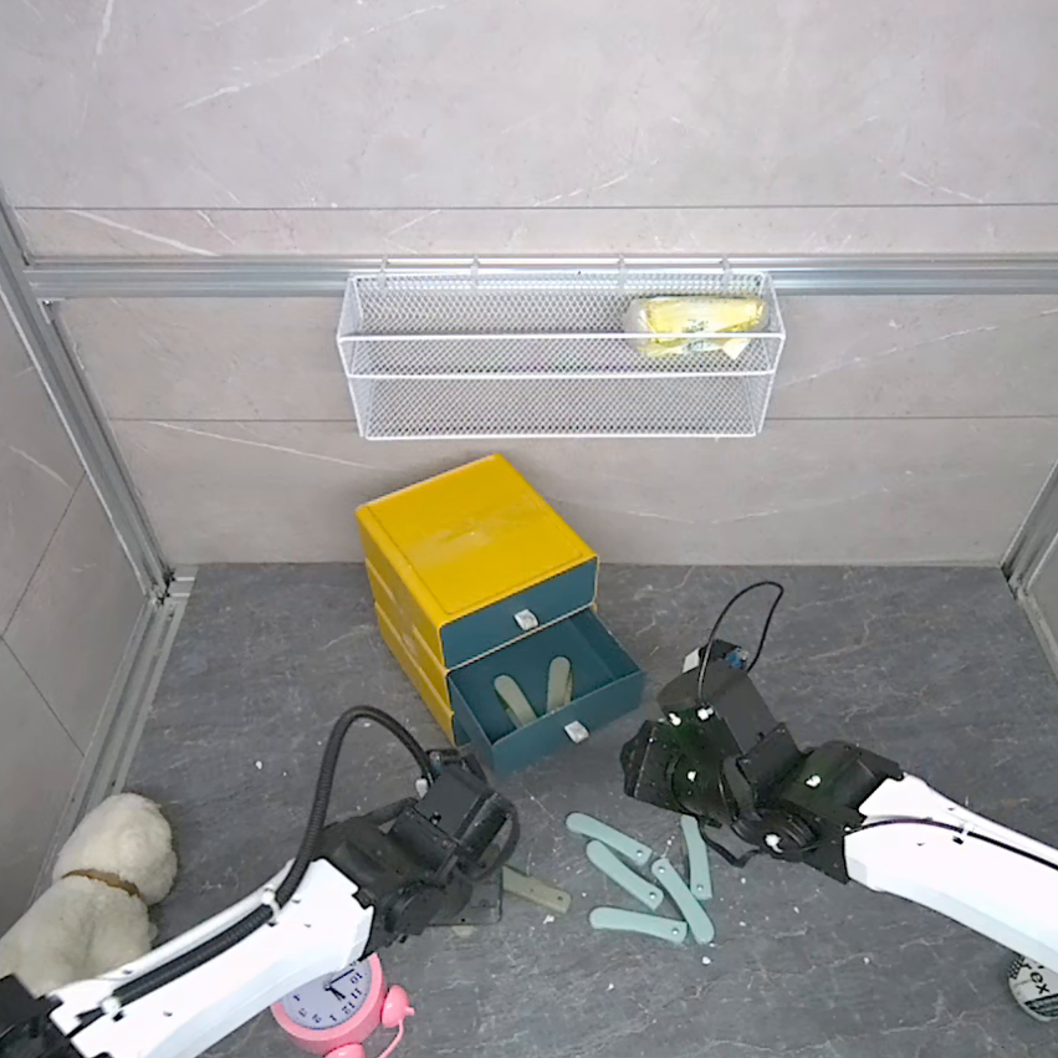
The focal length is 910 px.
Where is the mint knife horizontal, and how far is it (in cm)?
(630, 921), 91.4 cm
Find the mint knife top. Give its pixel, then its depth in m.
(607, 837), 0.976 m
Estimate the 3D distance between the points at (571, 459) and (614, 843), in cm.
47.6
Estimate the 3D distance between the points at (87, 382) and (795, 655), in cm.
90.7
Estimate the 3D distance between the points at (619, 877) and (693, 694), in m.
0.377
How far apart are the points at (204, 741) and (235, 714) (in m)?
0.047
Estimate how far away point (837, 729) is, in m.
1.074
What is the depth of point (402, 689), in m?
1.108
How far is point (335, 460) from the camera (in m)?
1.138
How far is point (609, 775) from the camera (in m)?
1.034
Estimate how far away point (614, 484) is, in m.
1.176
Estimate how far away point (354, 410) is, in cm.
93.4
